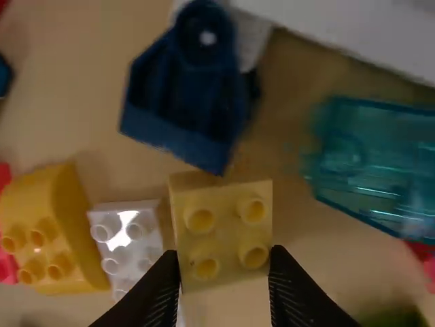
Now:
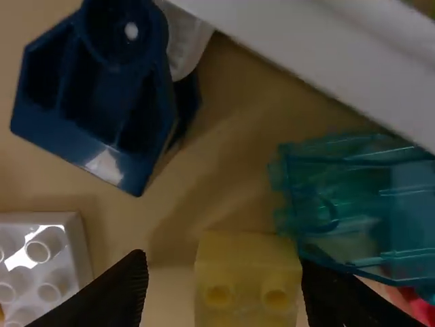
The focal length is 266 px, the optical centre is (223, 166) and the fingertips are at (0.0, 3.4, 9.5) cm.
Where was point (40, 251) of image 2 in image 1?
[137, 231]
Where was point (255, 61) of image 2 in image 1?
[308, 47]
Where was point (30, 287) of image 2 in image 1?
[130, 261]
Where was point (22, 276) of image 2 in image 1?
[122, 253]
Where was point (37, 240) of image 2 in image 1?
[133, 222]
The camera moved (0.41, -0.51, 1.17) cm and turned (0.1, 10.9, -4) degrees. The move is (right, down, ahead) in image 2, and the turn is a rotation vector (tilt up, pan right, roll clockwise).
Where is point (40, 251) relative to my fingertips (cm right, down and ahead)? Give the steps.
In image 1: (137, 231)
Lens distortion: small
With the camera's turn undone = (137, 231) rotated by (-0.1, -10.9, 4) degrees = (72, 229)
Disparity in x = 72 - 40 = 32 px
Pixels from centre = 72 - 223 = -151 px
Depth = (focal length * move right - pixels from centre * move ahead) / disparity = (266 * 0.41 - (-151) * 1.17) / 32 = (109.06 - (-176.67)) / 32 = 285.73 / 32 = 8.9 cm
Right of the camera = (x - centre x) * depth / focal length = (40 - 223) * 8.9 / 266 = -6.1 cm
Down from the camera = (y - centre y) * depth / focal length = (251 - 166) * 8.9 / 266 = 2.8 cm
Offset = (right, down, depth) - fingertips = (-6.1, 2.8, 8.9) - (0.0, 3.4, 9.5) = (-6.1, -0.6, -0.6) cm
Would the fingertips close on that exact spot? no
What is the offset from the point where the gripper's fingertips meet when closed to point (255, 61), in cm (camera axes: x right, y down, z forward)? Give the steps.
In image 1: (308, 47)
Lens distortion: small
With the camera's turn undone = (308, 47) rotated by (-0.1, -10.9, 4) degrees = (262, 57)
Disparity in x = 262 - 255 = 7 px, too small to triangulate
Depth by eye ~ 8.0 cm
Right of the camera = (x - centre x) * depth / focal length = (255 - 223) * 8.0 / 266 = 1.0 cm
Down from the camera = (y - centre y) * depth / focal length = (61 - 166) * 8.0 / 266 = -3.2 cm
Offset = (right, down, depth) - fingertips = (1.0, -3.2, 8.0) - (0.0, 3.4, 9.5) = (1.0, -6.6, -1.5) cm
Would the fingertips close on that exact spot? no
